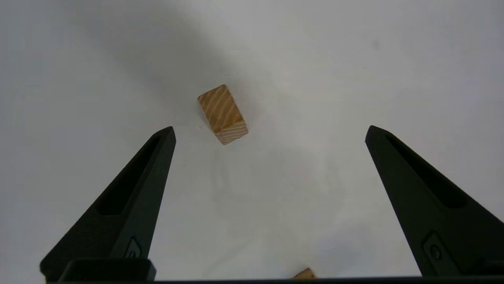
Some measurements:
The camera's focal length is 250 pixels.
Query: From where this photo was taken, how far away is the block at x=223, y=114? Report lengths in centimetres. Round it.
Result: 20 cm
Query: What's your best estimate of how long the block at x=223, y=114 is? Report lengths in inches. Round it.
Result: 2 in
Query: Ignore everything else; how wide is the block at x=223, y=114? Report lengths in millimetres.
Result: 25 mm
